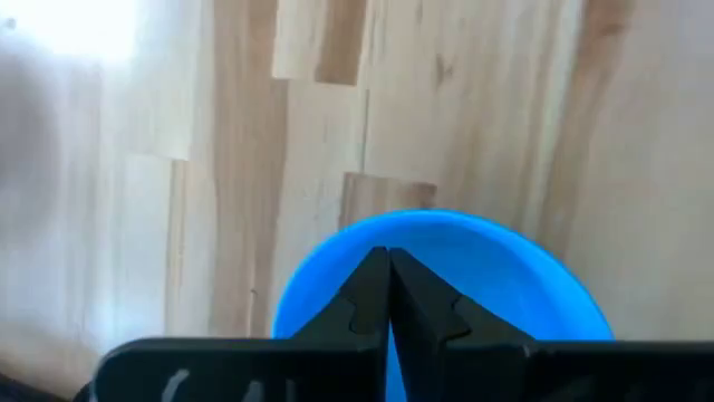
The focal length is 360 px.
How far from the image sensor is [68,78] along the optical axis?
8.01 inches

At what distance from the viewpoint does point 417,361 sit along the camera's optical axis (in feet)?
0.239

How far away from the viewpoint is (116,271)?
0.205 m

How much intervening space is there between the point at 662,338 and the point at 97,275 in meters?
0.278

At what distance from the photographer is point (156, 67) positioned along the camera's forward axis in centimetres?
18.7

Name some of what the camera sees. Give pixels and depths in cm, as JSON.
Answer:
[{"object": "blue bowl", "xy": [490, 274], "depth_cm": 14.5}]

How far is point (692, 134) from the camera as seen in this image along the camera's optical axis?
0.129 meters

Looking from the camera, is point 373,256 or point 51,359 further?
point 51,359

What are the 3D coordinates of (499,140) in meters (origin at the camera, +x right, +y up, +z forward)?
(0.057, 0.027, 0.146)

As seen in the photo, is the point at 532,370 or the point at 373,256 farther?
the point at 373,256

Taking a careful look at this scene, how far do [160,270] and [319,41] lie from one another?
0.483 ft

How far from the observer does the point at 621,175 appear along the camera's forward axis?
0.135 m

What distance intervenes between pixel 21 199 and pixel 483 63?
0.274m

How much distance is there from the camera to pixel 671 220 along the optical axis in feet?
0.434

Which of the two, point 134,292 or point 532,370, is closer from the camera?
point 532,370

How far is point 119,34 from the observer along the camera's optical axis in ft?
0.629

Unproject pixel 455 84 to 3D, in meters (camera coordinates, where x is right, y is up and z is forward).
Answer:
(0.040, 0.050, 0.149)

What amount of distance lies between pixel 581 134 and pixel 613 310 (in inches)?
2.75
